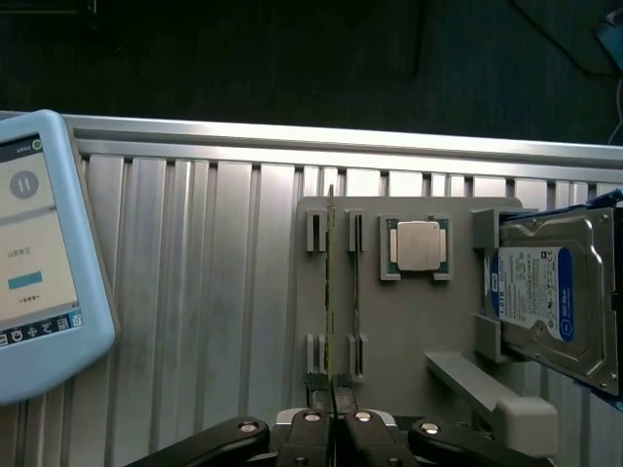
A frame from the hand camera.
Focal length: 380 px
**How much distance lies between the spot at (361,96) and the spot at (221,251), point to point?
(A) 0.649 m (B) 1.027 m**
(B)

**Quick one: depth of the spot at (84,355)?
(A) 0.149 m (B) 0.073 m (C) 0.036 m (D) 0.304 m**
(D)

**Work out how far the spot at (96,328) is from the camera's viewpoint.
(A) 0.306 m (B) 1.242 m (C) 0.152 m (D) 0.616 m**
(A)

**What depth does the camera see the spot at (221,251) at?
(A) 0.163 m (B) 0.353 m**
(B)

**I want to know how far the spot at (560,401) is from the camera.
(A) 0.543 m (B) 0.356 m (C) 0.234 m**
(B)

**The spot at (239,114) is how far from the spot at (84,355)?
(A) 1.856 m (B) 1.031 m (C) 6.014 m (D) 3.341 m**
(B)

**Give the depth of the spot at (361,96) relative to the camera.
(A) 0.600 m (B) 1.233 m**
(B)

